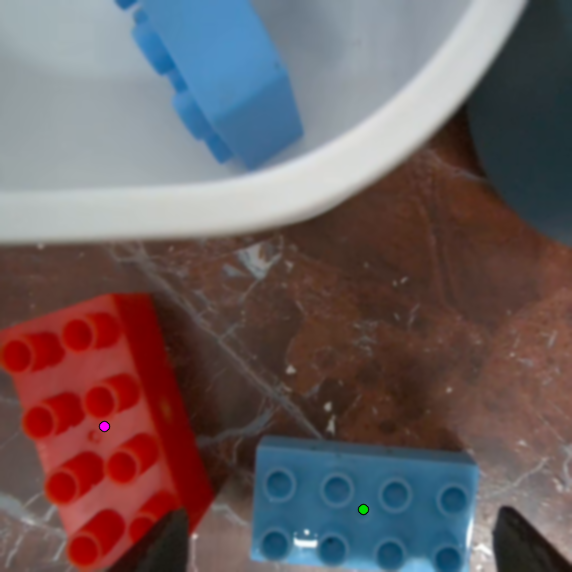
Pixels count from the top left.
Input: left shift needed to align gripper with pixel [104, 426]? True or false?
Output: True
